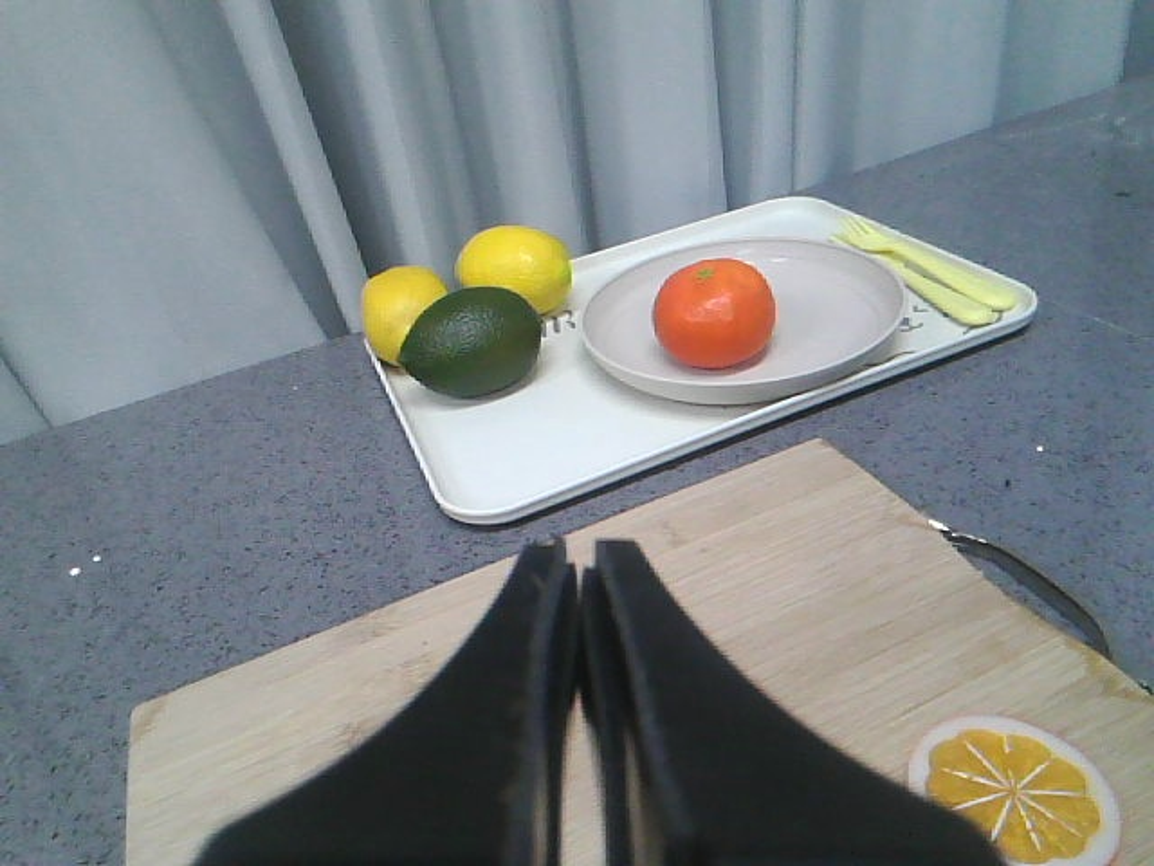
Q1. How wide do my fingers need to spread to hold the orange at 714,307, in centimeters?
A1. 6.9cm.

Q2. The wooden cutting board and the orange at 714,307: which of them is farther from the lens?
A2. The orange.

